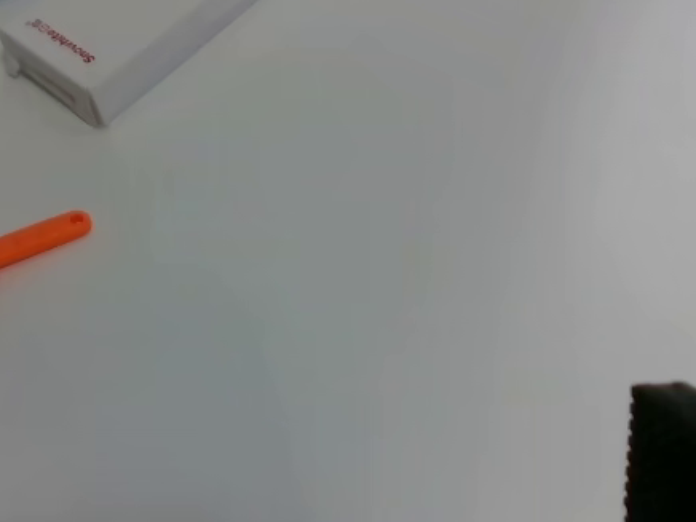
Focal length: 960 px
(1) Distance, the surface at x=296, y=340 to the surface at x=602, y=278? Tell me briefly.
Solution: Straight line: 14.3 cm.
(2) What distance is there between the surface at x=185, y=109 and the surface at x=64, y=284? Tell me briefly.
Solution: Close to 12.9 cm.
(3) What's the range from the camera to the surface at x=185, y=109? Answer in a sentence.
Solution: I'd estimate 52.8 cm.
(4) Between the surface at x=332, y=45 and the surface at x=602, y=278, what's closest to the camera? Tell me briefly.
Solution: the surface at x=602, y=278
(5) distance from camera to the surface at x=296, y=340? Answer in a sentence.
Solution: It's about 43.0 cm away.
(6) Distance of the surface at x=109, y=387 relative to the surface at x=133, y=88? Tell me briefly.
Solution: Looks like 18.6 cm.
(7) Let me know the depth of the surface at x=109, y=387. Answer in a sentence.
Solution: I'd say 41.7 cm.
